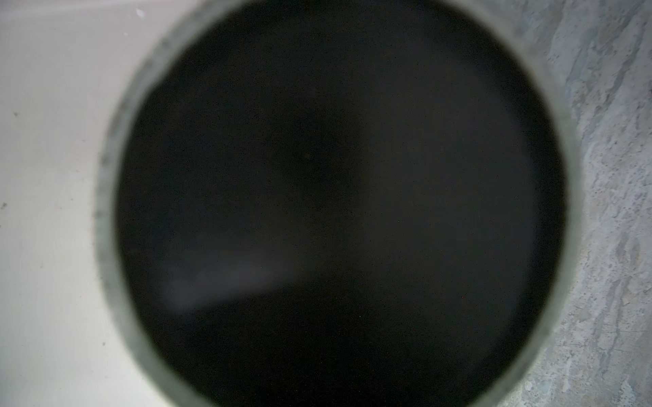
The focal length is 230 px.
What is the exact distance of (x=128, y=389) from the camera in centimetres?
13.8

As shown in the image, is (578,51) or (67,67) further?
(578,51)

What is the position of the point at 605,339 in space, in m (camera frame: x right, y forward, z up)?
(0.195, 0.165, -0.095)

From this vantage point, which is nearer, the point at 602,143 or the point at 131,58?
the point at 131,58

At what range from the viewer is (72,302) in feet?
0.424

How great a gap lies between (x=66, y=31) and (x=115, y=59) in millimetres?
24

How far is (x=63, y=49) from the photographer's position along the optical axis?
0.372 feet

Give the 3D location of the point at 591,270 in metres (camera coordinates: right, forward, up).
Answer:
(0.175, 0.157, -0.045)

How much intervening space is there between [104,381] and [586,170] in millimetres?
321

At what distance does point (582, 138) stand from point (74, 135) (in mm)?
290

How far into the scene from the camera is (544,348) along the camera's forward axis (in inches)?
6.37

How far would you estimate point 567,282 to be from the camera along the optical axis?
6.17 inches

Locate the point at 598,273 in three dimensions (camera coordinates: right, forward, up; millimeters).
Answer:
(181, 157, -47)

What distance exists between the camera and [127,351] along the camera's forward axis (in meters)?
0.135

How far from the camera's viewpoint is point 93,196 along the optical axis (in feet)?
0.399

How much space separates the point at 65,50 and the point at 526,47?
24.7 cm

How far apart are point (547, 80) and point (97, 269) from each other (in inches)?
11.06

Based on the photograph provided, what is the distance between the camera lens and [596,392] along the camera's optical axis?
17.1 centimetres

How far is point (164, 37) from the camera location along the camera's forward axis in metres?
0.115

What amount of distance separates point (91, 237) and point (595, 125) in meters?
0.303
